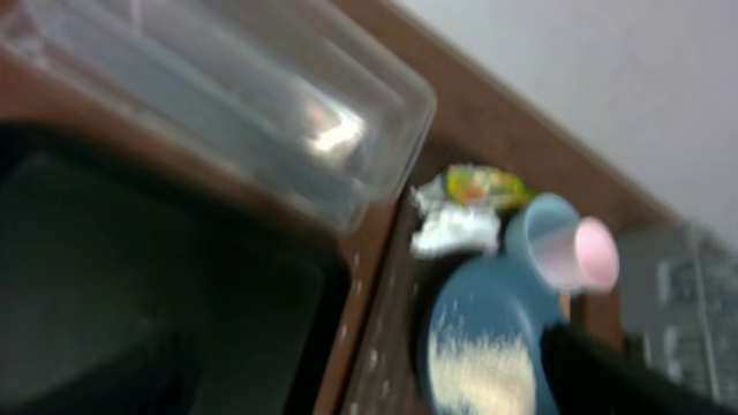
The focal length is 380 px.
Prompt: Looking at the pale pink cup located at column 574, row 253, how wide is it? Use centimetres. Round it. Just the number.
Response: 9

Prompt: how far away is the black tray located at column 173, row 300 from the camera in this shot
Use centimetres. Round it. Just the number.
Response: 29

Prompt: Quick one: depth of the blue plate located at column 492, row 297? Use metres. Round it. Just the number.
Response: 0.43

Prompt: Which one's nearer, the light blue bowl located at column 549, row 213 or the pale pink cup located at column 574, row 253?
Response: pale pink cup

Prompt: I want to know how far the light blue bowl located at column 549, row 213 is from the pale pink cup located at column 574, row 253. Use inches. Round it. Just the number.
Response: 3

